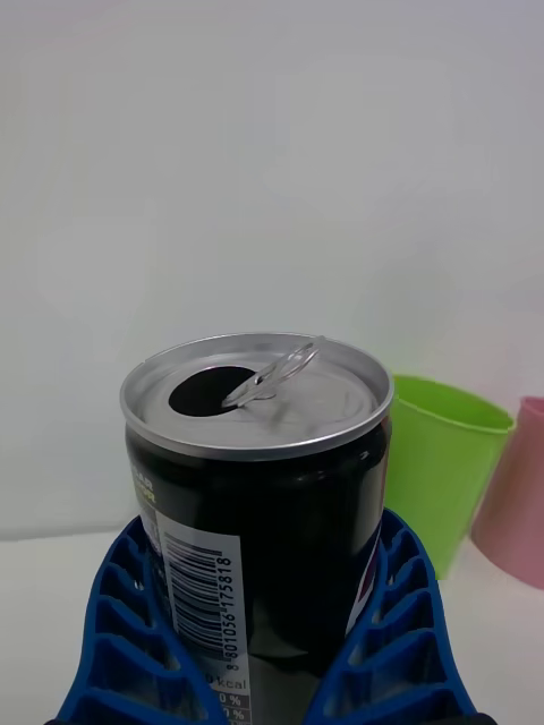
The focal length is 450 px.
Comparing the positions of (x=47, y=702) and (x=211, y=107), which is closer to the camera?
(x=47, y=702)

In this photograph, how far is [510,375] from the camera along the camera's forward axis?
26.87 inches

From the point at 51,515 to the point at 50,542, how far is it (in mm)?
29

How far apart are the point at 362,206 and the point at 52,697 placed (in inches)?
21.35

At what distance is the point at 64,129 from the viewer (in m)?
0.384

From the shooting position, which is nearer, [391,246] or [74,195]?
[74,195]

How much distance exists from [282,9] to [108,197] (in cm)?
24.3

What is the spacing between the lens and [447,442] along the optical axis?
0.478m

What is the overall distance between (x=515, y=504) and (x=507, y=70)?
55.0cm

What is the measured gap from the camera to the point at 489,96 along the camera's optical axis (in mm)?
524

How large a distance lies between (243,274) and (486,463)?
13.40 inches

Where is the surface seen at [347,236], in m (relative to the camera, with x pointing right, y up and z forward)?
(0.089, 0.148, 0.513)

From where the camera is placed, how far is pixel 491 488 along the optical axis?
0.656 metres

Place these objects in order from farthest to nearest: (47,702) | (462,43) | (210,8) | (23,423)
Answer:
(462,43)
(23,423)
(210,8)
(47,702)

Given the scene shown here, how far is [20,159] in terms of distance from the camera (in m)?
0.379

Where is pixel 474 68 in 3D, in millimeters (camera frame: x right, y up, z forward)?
(234, 341, 506)

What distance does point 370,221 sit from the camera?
518 mm

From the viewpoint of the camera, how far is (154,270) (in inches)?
17.61

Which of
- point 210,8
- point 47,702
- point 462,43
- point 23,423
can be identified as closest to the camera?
point 47,702

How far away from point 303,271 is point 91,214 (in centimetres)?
22.7

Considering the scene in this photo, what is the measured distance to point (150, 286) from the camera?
1.478ft

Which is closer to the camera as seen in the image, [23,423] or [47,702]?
[47,702]

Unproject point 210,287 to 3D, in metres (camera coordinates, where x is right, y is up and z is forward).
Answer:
(-0.064, 0.083, 0.473)
